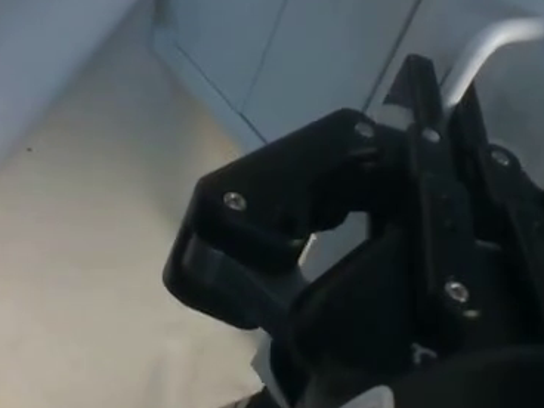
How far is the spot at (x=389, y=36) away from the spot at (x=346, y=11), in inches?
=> Roughly 1.2in
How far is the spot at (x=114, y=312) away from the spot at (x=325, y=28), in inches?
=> Roughly 15.6in
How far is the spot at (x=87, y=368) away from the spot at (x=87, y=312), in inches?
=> Roughly 3.3in
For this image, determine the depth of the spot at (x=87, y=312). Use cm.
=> Roughly 74.4cm
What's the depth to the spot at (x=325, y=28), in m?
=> Roughly 0.452m
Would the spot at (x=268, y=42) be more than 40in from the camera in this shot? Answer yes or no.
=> No
